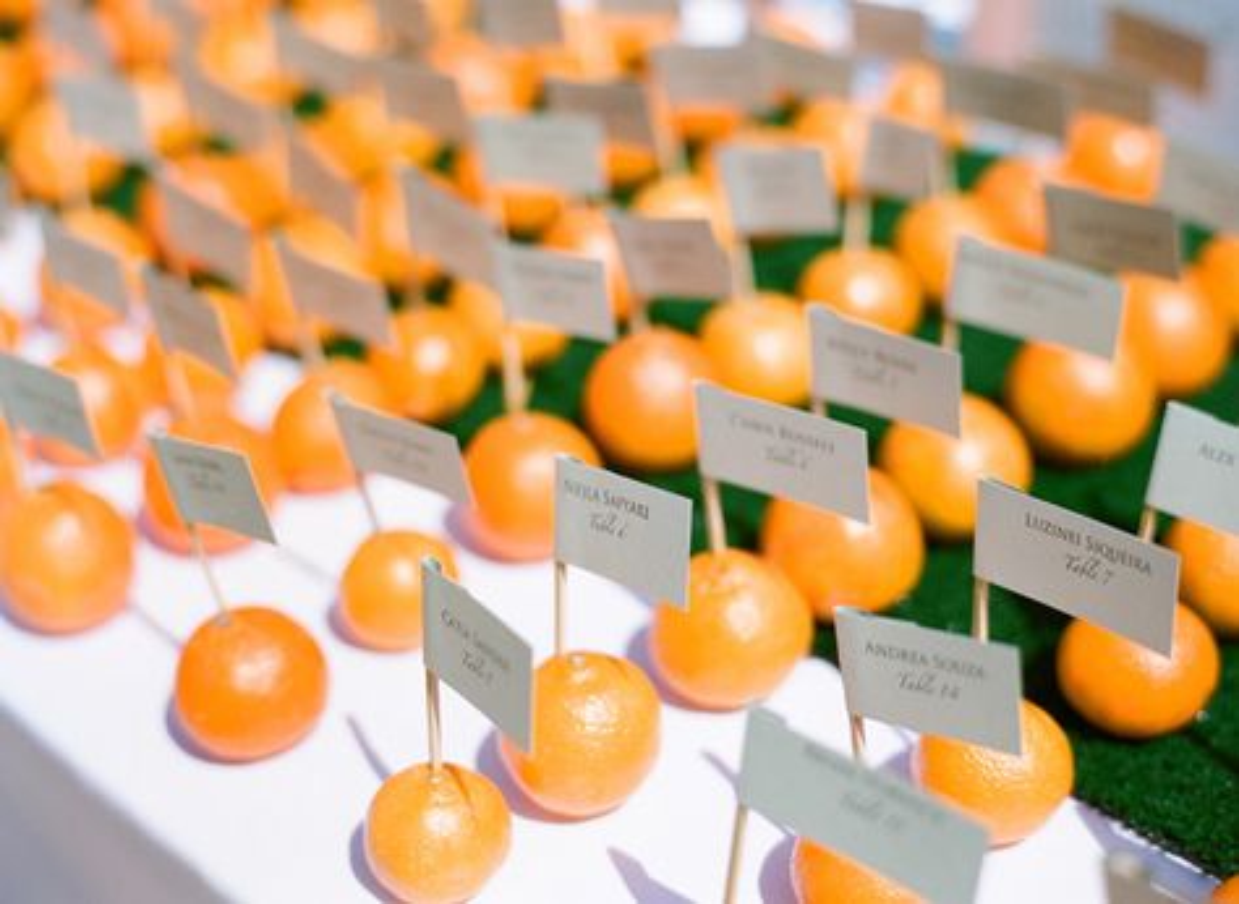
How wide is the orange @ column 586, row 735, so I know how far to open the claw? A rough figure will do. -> 6 cm
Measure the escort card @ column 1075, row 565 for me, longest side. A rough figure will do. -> 8 cm
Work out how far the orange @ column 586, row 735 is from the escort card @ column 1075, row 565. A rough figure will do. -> 19 cm
